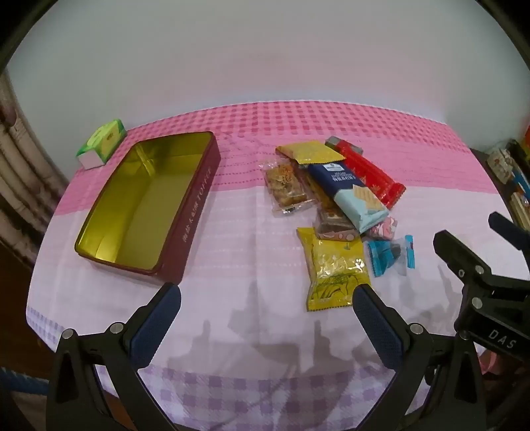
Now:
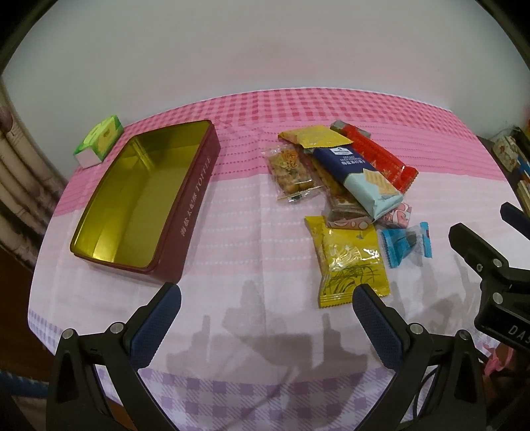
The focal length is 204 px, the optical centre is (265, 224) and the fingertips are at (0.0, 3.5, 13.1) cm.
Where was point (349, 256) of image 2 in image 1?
[336, 265]
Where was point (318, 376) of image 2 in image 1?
[308, 374]
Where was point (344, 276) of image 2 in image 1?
[330, 283]
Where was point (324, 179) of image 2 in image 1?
[316, 193]
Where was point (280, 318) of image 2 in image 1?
[272, 319]
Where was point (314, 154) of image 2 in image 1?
[308, 169]
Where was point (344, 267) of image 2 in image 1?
[331, 274]
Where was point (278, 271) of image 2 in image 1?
[271, 276]
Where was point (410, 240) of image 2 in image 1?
[394, 252]
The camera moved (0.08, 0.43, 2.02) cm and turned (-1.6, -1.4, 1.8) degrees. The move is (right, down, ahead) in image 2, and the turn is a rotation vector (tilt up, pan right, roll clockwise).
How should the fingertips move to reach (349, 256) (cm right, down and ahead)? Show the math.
Same point in image 1: (336, 265)
Lens distortion: small
Corrected for the turn = (336, 265) rotated by (1.6, 1.4, -1.8) degrees = (342, 257)
Disparity in x = 342 - 349 = -7 px, too small to triangulate
Estimated depth ≈ 17.8 cm
Right of the camera ≈ 7.8 cm
Down from the camera ≈ 3.0 cm
From the fingertips = (right, down, depth) - fingertips = (7.8, 3.0, 17.8) - (0.0, 3.5, 13.1) = (7.8, -0.5, 4.7) cm
Would the fingertips close on that exact spot? no
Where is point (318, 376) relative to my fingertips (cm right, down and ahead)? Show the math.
Same point in image 1: (308, 374)
Lens distortion: too large to triangulate
Estimated depth ≈ 13.8 cm
Right of the camera ≈ 4.7 cm
Down from the camera ≈ 13.4 cm
From the fingertips = (right, down, depth) - fingertips = (4.7, 13.4, 13.8) - (0.0, 3.5, 13.1) = (4.7, 9.9, 0.7) cm
Would the fingertips close on that exact spot? no
